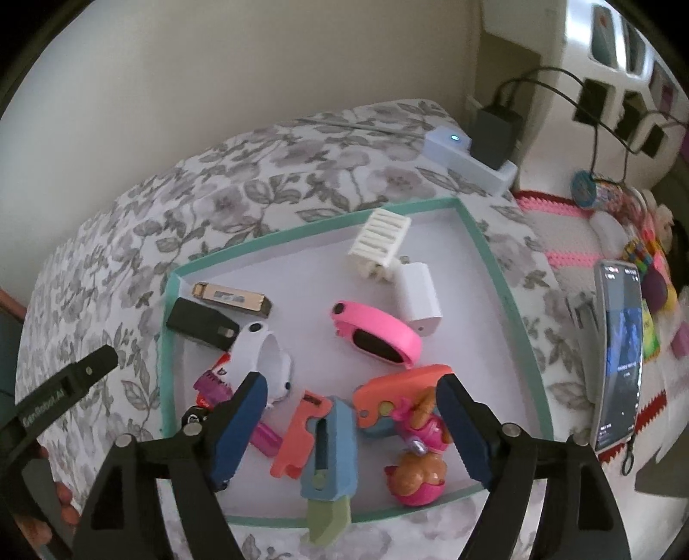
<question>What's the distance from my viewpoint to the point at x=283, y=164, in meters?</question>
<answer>0.31 meters</answer>
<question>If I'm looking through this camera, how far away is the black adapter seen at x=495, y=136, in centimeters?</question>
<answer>20 centimeters</answer>
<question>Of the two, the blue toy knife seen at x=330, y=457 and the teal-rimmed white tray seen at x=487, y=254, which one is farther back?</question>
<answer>the teal-rimmed white tray</answer>
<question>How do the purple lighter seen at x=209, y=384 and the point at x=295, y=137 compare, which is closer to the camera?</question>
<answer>the purple lighter seen at x=209, y=384</answer>
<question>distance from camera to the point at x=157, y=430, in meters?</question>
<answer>0.19 meters</answer>
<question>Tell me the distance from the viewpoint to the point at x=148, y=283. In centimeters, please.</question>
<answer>27 centimeters</answer>
